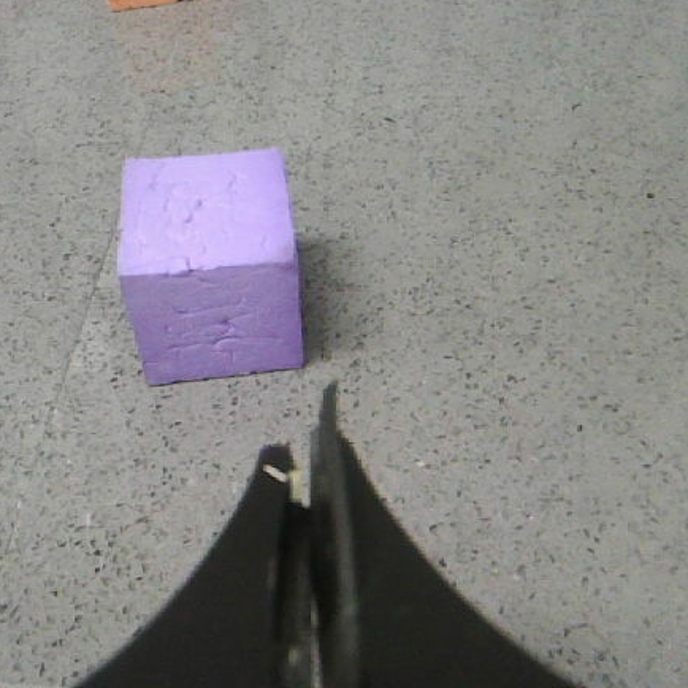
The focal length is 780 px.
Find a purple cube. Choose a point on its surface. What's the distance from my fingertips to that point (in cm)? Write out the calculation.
Where the fingertips would meet: at (312, 503), depth ≈ 11.7 cm
Purple cube: at (208, 252), depth ≈ 25.4 cm
Ahead = object depth - fingertip depth = 25.4 - 11.7 = 13.7 cm
Right of the fingertips ≈ -3.0 cm
Down from the fingertips ≈ -4.4 cm
Distance = √(ahead² + right² + down²) = √(13.7² + (-3.0)² + (-4.4)²) = 14.7 cm
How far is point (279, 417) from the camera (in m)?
0.279
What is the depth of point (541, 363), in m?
0.290
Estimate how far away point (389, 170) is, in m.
0.370
